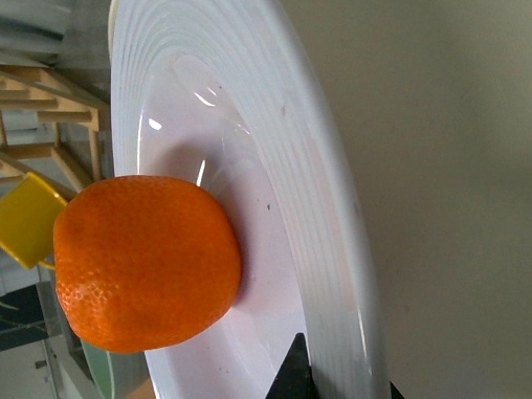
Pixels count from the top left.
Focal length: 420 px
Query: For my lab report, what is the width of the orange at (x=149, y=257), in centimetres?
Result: 6.4 cm.
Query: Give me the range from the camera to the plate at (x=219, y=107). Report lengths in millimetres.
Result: 143 mm.
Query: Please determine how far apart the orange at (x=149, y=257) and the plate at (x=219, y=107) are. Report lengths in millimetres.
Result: 56 mm.
